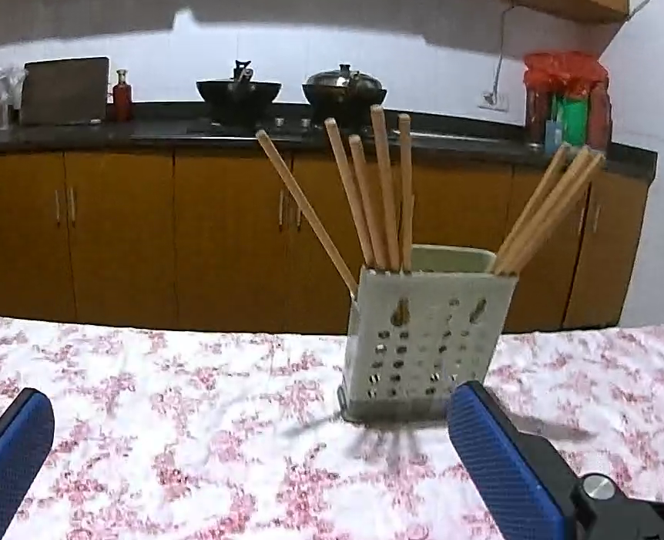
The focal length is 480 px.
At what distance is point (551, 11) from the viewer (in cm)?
189.9

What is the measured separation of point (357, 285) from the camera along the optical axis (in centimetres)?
38.9

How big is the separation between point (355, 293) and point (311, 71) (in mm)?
1748

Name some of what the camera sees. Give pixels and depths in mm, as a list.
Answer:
- pale perforated utensil holder [425,345]: 384 mm
- dark kitchen counter [98,132]: 1451 mm
- flowered tablecloth [175,522]: 270 mm

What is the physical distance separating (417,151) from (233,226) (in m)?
0.656

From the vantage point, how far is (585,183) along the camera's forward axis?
0.320 meters

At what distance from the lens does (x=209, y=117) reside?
1894 mm

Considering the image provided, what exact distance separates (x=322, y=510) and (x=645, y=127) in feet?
7.055

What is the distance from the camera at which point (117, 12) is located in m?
1.685

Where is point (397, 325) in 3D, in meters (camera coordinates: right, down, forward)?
(0.053, 0.044, 0.373)

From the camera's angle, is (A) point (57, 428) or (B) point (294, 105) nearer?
(A) point (57, 428)

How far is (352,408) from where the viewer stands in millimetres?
403

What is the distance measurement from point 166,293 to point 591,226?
1.658 m

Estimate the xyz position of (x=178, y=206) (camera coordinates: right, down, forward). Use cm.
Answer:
(-49.0, -20.6, 146.2)

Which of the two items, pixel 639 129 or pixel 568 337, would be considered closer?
pixel 568 337

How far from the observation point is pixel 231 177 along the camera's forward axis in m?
1.459

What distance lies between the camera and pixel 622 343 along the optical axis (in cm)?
58.9

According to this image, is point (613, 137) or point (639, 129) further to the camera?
point (613, 137)
